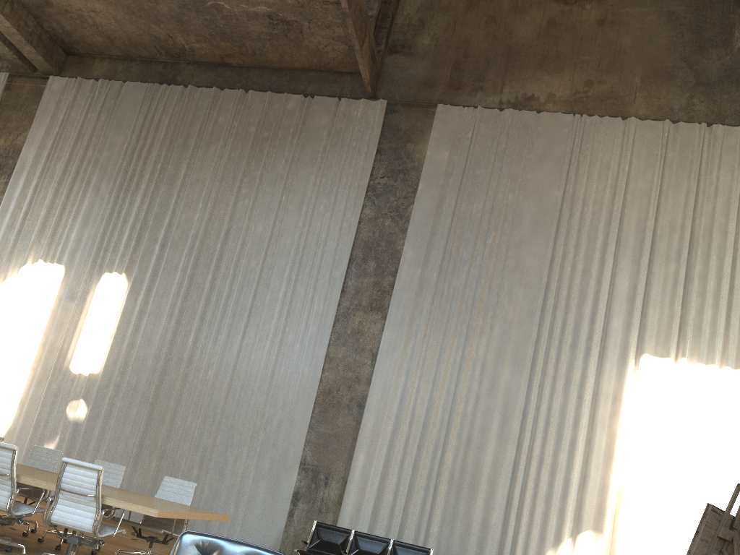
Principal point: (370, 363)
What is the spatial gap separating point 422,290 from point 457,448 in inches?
111

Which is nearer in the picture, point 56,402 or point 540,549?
point 540,549

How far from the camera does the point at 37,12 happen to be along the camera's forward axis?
13009 mm

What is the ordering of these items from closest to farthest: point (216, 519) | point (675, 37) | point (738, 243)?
point (216, 519) → point (738, 243) → point (675, 37)

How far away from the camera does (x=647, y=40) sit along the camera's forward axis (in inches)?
458

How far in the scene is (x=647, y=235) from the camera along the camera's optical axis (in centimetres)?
1053

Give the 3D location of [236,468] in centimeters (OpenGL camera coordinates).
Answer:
(-226, -179, -1078)

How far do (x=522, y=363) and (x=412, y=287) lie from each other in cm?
228

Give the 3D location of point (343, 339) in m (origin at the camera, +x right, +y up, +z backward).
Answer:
(-0.47, 0.43, -11.22)

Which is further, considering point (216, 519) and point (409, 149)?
point (409, 149)

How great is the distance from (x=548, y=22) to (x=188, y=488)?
35.4 ft

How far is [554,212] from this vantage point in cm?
1092

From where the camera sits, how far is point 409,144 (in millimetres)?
11995

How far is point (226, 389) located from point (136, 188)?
4.79m

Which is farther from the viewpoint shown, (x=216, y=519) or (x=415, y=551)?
(x=415, y=551)

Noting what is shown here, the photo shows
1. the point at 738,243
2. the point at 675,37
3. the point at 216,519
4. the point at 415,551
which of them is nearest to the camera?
the point at 216,519

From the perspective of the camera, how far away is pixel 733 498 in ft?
9.50

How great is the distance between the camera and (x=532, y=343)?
1042cm

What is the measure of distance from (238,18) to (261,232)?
4007 mm

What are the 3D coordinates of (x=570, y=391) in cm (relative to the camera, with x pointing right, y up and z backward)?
(318, -44, -1006)

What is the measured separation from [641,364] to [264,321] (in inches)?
251

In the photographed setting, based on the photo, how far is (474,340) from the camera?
10609 millimetres

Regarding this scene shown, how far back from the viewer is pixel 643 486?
31.3 feet
